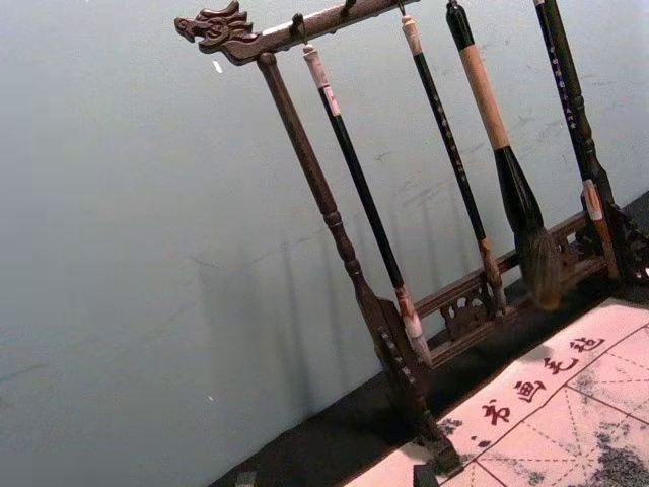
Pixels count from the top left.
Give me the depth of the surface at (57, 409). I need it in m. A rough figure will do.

0.33

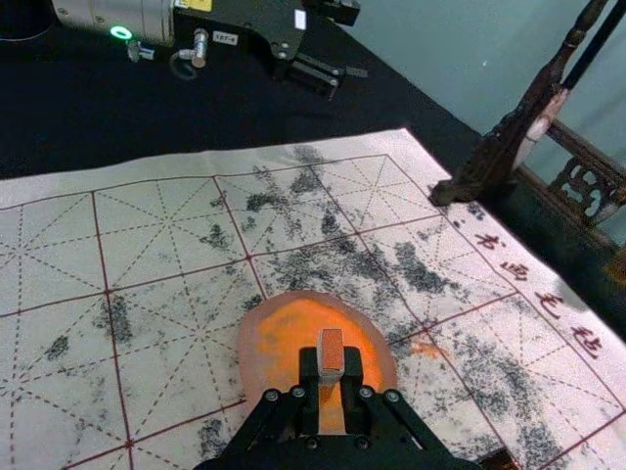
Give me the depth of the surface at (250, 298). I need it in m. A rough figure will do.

0.27

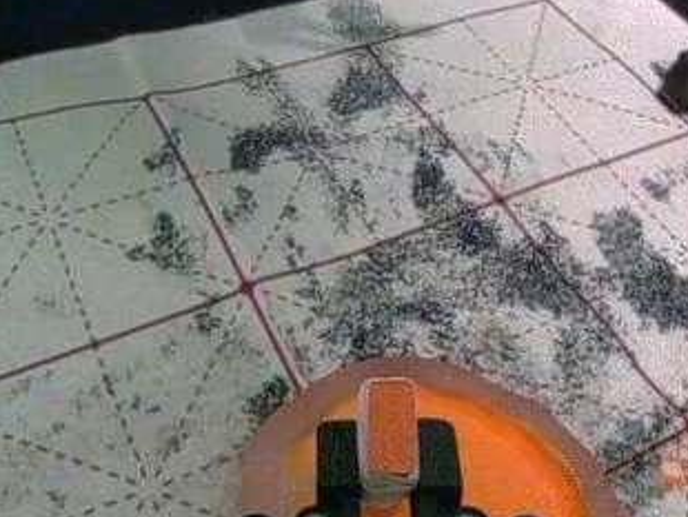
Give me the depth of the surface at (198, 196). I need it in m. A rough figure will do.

0.30

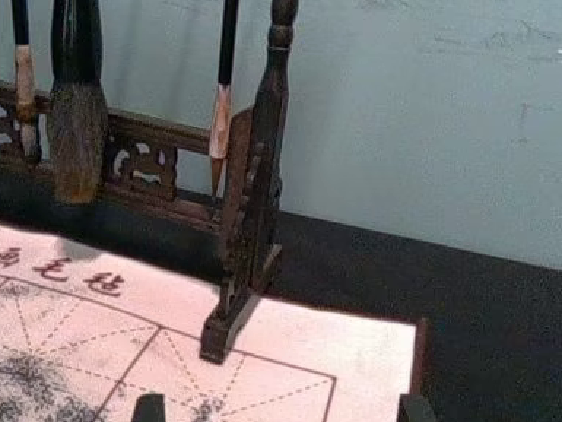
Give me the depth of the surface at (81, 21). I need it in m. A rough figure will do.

0.27

